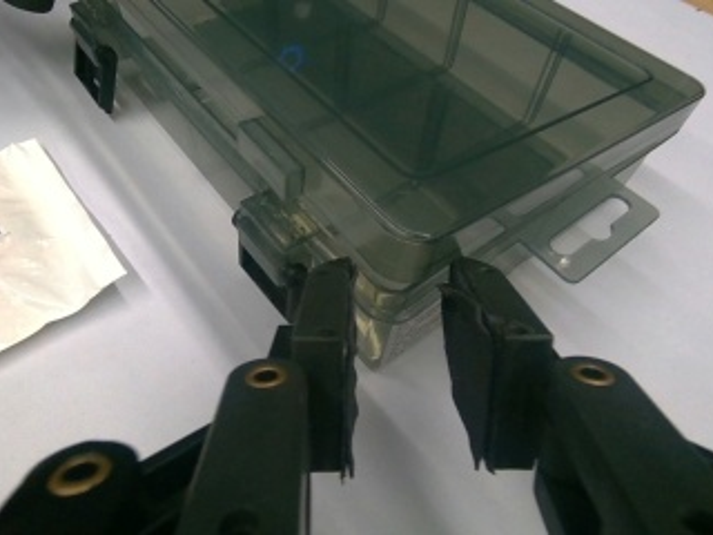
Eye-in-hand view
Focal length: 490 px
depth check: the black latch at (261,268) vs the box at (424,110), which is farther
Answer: the box
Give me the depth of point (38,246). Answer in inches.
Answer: about 6 in
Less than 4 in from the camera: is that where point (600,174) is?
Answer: no
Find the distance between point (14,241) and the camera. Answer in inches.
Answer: about 6 in
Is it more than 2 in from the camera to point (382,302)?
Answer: yes
